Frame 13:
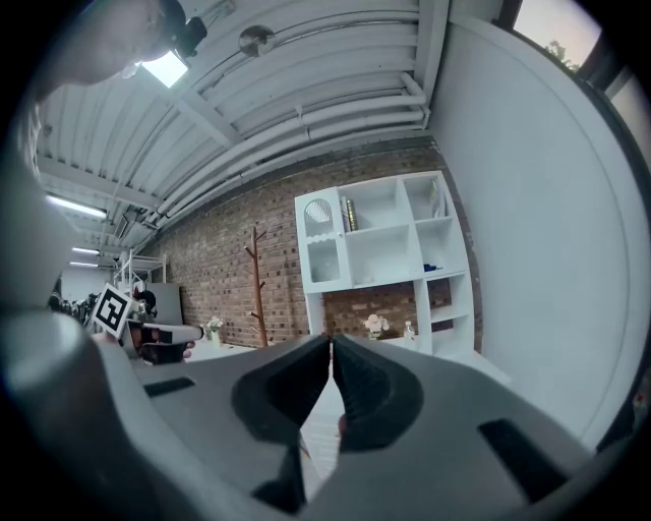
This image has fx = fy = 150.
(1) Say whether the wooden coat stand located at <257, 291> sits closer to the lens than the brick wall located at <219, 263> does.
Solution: Yes.
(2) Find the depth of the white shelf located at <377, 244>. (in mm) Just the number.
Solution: 1080
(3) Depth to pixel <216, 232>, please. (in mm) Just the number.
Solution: 1607
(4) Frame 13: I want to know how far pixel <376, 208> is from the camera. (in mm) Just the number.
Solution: 1107
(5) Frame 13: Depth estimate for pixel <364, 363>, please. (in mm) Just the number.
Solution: 72
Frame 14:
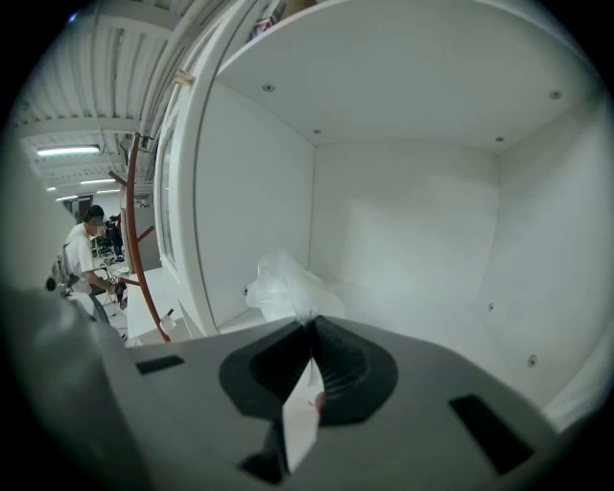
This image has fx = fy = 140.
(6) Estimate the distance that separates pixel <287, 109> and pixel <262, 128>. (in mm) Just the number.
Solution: 48
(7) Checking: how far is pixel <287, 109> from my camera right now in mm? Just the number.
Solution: 164
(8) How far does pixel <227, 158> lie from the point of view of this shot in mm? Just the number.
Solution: 137
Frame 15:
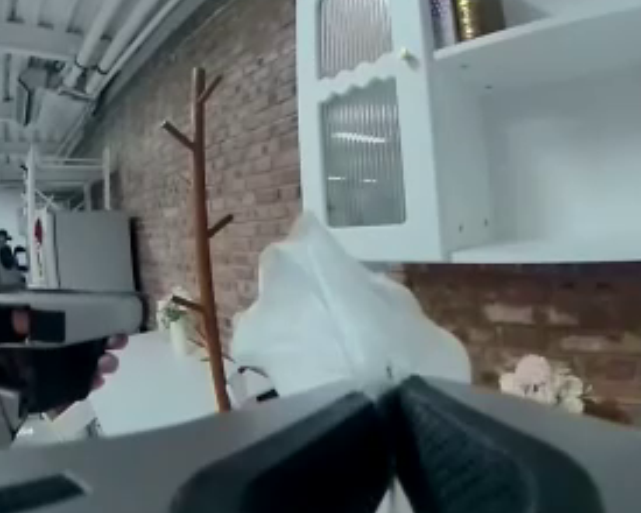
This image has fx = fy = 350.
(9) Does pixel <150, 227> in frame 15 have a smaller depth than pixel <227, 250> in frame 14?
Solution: No.
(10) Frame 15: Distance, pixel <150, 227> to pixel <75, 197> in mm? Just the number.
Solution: 2060
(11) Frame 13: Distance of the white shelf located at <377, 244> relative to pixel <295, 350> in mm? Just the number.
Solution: 1077
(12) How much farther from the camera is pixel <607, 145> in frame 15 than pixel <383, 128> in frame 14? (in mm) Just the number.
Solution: 295
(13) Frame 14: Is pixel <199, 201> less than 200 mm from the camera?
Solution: Yes.
